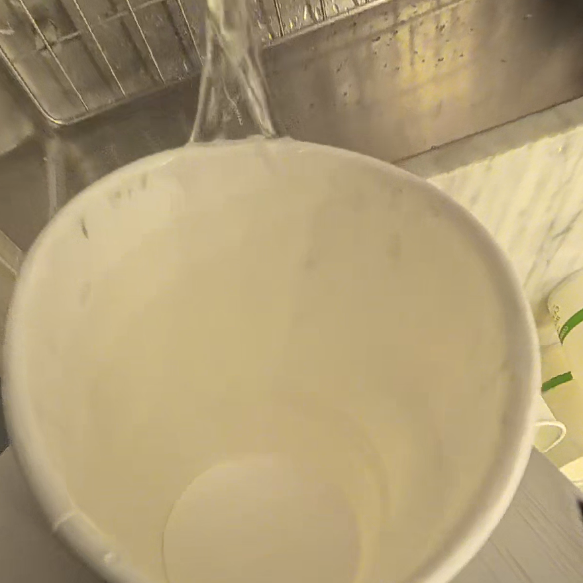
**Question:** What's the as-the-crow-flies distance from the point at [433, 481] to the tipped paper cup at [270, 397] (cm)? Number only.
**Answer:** 5.6

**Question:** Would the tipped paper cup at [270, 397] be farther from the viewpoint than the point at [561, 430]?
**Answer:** No.

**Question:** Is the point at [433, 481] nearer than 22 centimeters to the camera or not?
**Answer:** Yes.

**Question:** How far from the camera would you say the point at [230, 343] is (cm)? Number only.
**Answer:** 13.1

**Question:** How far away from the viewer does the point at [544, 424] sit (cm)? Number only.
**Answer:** 35.5

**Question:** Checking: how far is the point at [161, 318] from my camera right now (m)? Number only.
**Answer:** 0.118

